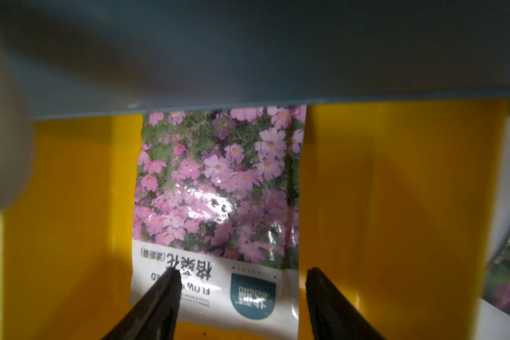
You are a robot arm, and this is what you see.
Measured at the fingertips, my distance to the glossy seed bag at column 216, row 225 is 3.0 cm.
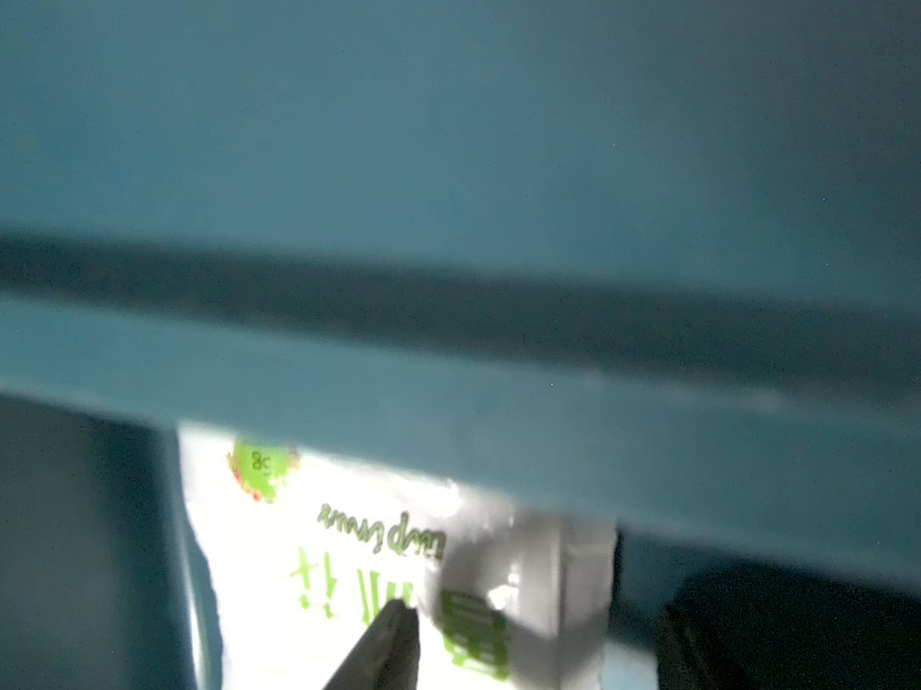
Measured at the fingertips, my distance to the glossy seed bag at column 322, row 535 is 4.7 cm.
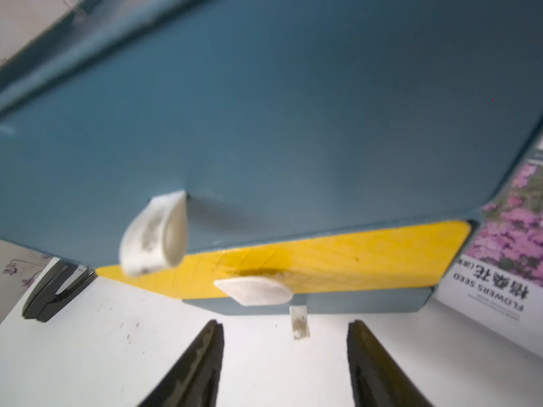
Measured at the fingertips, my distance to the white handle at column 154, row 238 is 6.6 cm.
